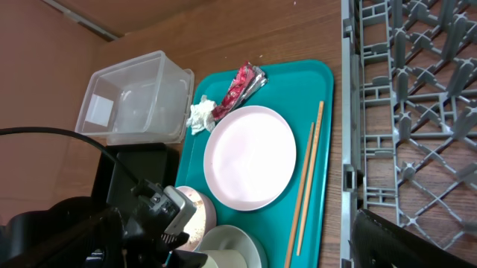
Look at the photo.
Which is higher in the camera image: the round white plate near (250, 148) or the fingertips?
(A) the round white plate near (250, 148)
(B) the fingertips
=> A
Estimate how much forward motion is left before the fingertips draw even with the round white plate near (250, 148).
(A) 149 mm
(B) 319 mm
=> B
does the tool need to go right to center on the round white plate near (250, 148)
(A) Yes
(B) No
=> A
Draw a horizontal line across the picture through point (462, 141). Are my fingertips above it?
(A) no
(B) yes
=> A
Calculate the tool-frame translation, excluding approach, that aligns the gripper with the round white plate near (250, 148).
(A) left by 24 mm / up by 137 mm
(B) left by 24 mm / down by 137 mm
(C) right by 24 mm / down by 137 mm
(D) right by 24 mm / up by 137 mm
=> C
